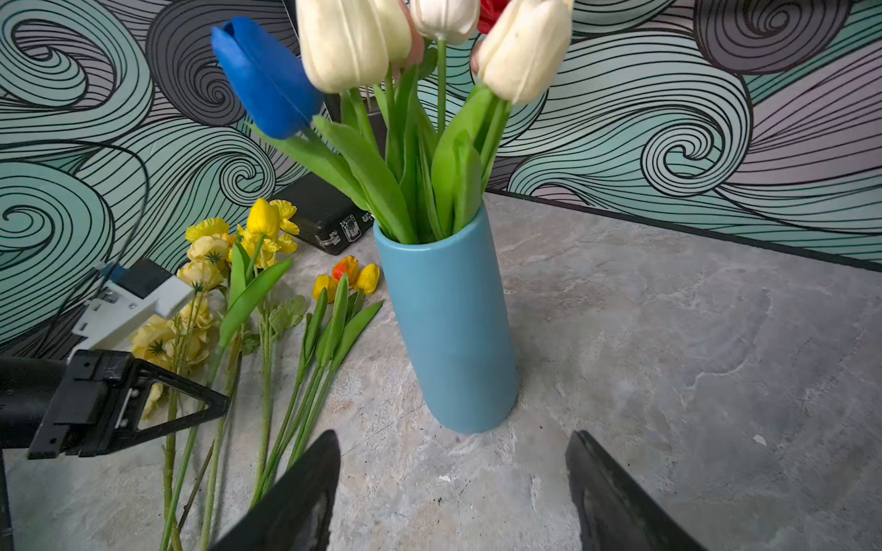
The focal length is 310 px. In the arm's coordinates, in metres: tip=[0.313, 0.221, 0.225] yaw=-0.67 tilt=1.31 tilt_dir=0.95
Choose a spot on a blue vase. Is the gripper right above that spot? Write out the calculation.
Blue vase: pixel (448, 323)
Spot straight below the gripper: below the image
Gap right in the image ≈ -0.013 m
Gap up in the image ≈ 0.100 m
Image right, in the arm's axes = (cos(yaw), sin(yaw)) = (cos(-0.67), sin(-0.67)) = (0.784, -0.621)
Image up, in the arm's axes = (-sin(yaw), cos(yaw)) = (0.621, 0.784)
Move = gap right · image right + gap up · image up = -0.013 · (0.784, -0.621) + 0.100 · (0.621, 0.784) = (0.052, 0.086) m
New position = tip + move = (0.313, 0.221) + (0.052, 0.086) = (0.365, 0.307) m
Distance to move = √(0.052² + 0.086²) = 0.100 m
Lined up (within 0.02 m)? 0.100 ≥ 0.02, so no
